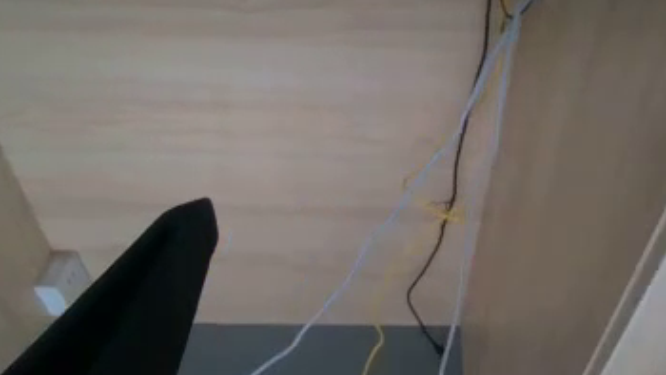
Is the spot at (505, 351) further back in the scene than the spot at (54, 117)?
nope
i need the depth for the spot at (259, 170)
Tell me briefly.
Looks like 1.00m.
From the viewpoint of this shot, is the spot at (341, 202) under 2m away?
yep
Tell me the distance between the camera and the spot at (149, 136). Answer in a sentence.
That's 0.97m.
